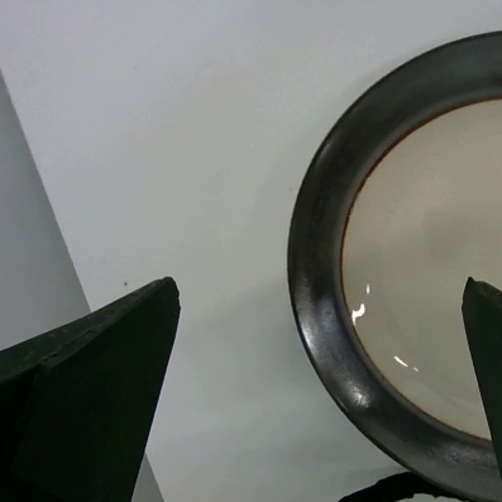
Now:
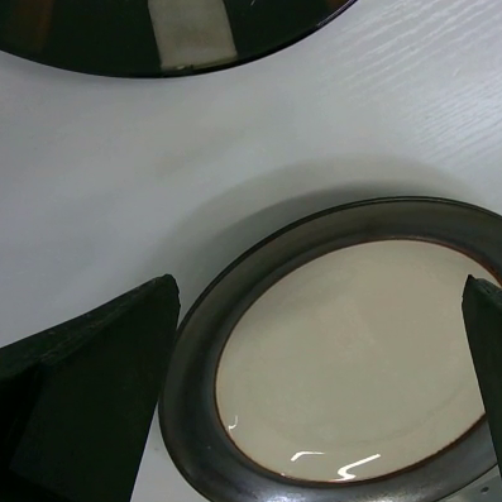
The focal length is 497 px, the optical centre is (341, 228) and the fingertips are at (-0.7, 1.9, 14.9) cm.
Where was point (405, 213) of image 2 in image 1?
out of view
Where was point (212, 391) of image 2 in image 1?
[338, 266]
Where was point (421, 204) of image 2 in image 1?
out of view
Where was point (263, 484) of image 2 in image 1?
[364, 378]
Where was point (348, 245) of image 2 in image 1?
[474, 102]
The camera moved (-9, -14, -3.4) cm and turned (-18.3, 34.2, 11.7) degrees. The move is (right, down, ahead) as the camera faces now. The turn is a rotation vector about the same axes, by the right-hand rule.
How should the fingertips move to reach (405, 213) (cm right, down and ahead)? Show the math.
Match in image 1: out of view, so can't triangulate
Estimated depth ≈ 21.9 cm
Right of the camera = (x - centre x) × depth / focal length = (405 - 341) × 21.9 / 497 = 2.8 cm
Down from the camera = (y - centre y) × depth / focal length = (213 - 228) × 21.9 / 497 = -0.7 cm
From the fingertips = (right, down, depth) - fingertips = (2.8, -0.7, 21.9) - (-0.7, 1.9, 14.9) = (3.5, -2.6, 7.0) cm
Would closing now pinch that exact spot? no
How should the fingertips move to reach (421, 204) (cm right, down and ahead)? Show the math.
Match in image 1: out of view, so can't triangulate
Estimated depth ≈ 21.7 cm
Right of the camera = (x - centre x) × depth / focal length = (421 - 341) × 21.7 / 497 = 3.5 cm
Down from the camera = (y - centre y) × depth / focal length = (204 - 228) × 21.7 / 497 = -1.0 cm
From the fingertips = (right, down, depth) - fingertips = (3.5, -1.0, 21.7) - (-0.7, 1.9, 14.9) = (4.2, -2.9, 6.8) cm
Would closing now pinch that exact spot? no
